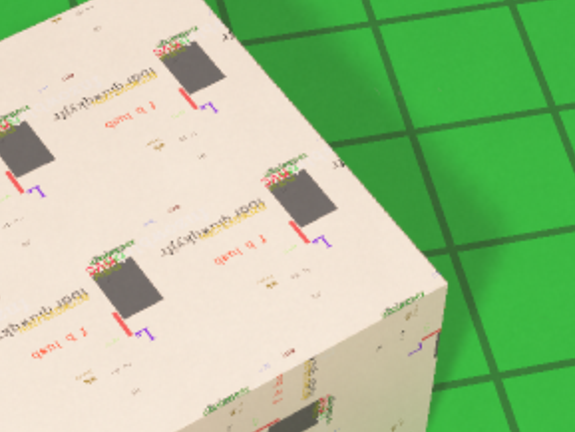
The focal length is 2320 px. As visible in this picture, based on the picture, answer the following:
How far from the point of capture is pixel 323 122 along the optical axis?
2.777ft

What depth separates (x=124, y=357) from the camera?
26.58 inches

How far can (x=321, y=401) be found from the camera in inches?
27.62

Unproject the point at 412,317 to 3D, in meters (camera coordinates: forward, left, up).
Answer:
(0.698, -0.038, -0.031)

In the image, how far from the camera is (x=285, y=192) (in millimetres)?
714

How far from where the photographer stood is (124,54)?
746 mm

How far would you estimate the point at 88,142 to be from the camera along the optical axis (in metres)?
0.723

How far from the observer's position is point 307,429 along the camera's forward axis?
27.93 inches

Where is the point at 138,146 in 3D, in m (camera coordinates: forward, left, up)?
(0.723, 0.046, 0.022)

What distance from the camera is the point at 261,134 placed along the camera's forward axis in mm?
728

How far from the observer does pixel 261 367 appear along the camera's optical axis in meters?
0.675
